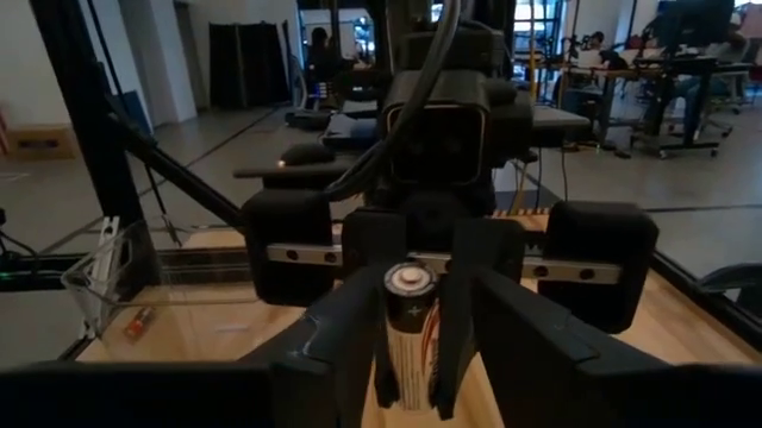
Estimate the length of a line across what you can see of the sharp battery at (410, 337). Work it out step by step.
Real size ≈ 1.4 cm
Edges: (388, 338), (438, 336)
Size in pixels = sqrt((438 - 388)^2 + (338 - 336)^2) = 50 px
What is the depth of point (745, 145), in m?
4.06
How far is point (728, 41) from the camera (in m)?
3.43
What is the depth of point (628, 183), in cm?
318.8
